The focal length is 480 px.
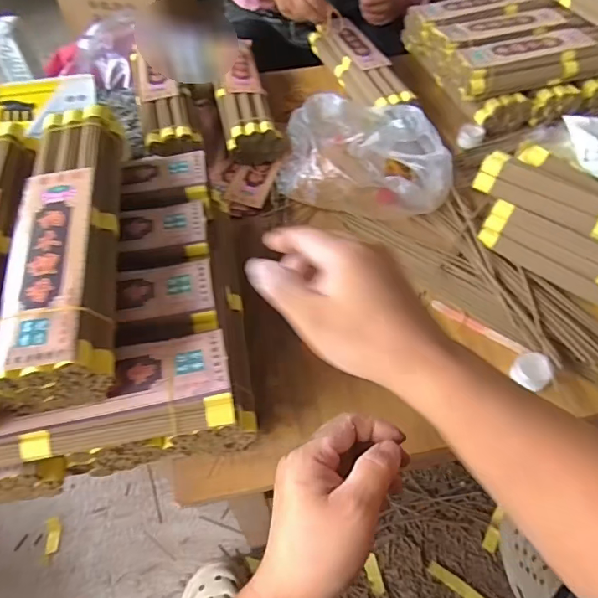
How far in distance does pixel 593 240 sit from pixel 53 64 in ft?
5.40

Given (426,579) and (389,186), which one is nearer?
(389,186)

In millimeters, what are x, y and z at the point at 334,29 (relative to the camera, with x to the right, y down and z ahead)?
(65, -495, 885)

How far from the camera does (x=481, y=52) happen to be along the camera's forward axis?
0.71m

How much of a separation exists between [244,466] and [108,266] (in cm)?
22.4

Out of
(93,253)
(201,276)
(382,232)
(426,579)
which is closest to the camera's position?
(93,253)

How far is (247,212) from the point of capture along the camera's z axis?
2.194 feet

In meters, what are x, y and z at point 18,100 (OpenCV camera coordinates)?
(-0.364, -0.257, 0.624)

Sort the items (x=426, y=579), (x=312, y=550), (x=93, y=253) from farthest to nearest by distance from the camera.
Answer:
(x=426, y=579) > (x=93, y=253) > (x=312, y=550)

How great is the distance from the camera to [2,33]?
71.6 cm

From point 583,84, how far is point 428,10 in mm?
279

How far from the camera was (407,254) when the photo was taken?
2.036ft

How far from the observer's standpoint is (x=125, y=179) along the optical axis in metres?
0.52

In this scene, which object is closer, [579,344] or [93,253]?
[93,253]

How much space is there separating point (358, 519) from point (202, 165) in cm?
40.3

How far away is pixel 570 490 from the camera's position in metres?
0.27

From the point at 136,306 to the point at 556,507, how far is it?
342 mm

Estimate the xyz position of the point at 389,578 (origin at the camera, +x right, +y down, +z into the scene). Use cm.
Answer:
(14.4, 44.8, 77.2)

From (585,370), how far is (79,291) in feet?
1.62

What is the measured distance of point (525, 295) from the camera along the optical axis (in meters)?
0.56

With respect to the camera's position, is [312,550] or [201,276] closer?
[312,550]

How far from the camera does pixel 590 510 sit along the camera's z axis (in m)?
0.27

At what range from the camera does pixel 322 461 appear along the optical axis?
319mm
